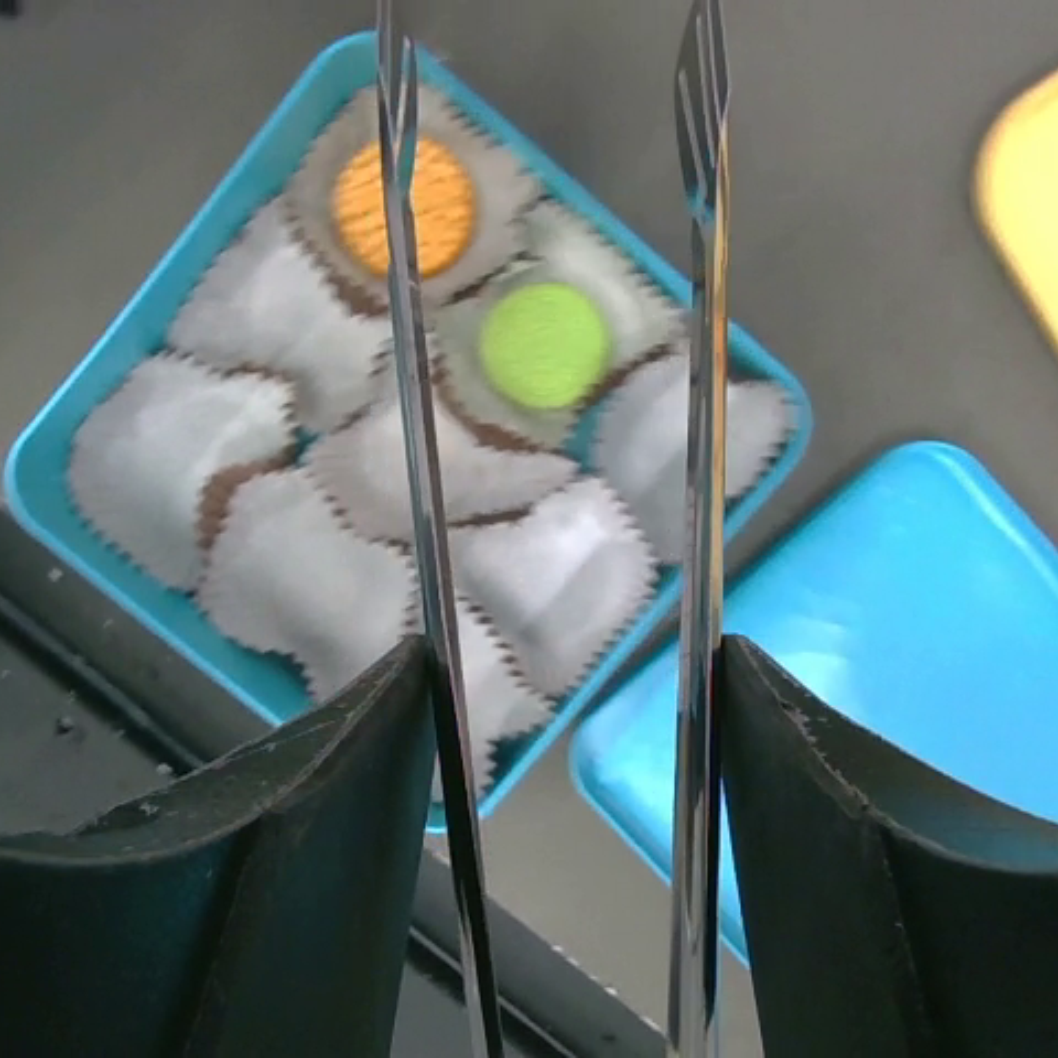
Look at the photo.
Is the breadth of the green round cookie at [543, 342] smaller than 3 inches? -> yes
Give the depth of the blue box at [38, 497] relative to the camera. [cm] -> Estimated at 26.4 centimeters.
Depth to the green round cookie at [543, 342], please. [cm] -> 28.8 centimeters, roughly.
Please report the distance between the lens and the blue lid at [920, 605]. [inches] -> Somewhere near 12.7 inches.
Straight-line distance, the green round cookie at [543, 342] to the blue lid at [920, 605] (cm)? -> 16.9 centimeters or so.
